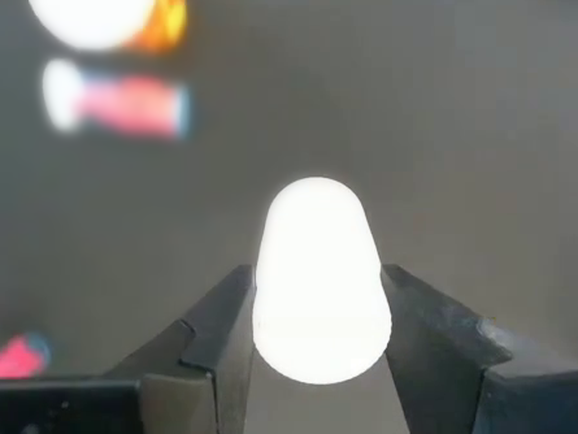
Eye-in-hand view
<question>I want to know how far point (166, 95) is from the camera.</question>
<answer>Somewhere near 20.2cm.</answer>
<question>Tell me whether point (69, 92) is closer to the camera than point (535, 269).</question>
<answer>yes</answer>
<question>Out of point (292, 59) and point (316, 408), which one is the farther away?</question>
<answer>Looks like point (316, 408).</answer>
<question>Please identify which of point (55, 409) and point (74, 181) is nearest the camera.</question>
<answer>Point (55, 409) sits closer.</answer>
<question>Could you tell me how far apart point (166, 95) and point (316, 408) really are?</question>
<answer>Somewhere around 20.4cm.</answer>
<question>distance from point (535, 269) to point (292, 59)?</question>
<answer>Around 17.7cm, point to point.</answer>
